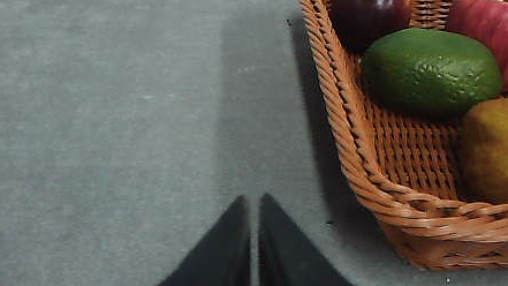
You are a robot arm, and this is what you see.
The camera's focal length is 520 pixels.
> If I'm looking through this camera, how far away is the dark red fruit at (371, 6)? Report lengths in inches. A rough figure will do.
15 inches
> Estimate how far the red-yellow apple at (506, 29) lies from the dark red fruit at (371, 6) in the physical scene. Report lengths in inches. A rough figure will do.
4 inches
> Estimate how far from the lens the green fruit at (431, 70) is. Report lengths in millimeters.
316 millimeters
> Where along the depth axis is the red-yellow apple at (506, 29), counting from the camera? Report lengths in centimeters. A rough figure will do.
34 centimeters
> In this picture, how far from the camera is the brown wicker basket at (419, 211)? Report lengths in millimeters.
216 millimeters
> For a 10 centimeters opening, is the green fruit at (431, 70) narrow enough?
yes
